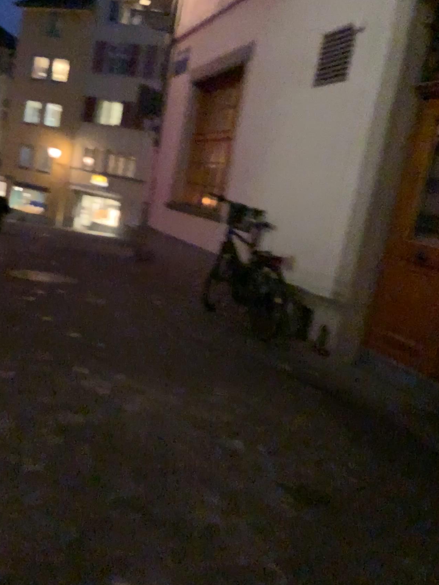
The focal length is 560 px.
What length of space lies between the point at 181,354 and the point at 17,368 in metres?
1.22

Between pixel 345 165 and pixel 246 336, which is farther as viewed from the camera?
pixel 246 336

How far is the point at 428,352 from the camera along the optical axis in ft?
12.9

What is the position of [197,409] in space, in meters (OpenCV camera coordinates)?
(-0.12, 0.66, 3.15)

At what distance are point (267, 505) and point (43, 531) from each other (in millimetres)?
867

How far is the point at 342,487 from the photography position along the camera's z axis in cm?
251

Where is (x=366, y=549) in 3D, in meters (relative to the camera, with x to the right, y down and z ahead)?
(0.55, 0.95, 2.09)

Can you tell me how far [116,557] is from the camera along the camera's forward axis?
6.01 ft

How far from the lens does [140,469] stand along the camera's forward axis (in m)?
2.40

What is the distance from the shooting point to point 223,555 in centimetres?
192

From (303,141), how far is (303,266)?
1.14 meters

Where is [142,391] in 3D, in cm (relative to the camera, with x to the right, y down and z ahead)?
(-45, 58, 328)

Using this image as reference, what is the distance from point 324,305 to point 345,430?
56.5 inches

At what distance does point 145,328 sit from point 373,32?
294cm

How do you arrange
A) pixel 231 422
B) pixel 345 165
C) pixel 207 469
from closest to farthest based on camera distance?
1. pixel 207 469
2. pixel 231 422
3. pixel 345 165

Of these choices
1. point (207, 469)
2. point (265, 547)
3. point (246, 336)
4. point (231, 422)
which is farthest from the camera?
point (246, 336)

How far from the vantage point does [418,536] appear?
7.34 feet

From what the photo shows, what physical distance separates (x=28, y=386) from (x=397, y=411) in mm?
2245

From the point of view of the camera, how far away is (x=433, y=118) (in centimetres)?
401

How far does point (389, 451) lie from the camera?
3.02m

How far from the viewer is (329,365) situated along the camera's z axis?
432 centimetres
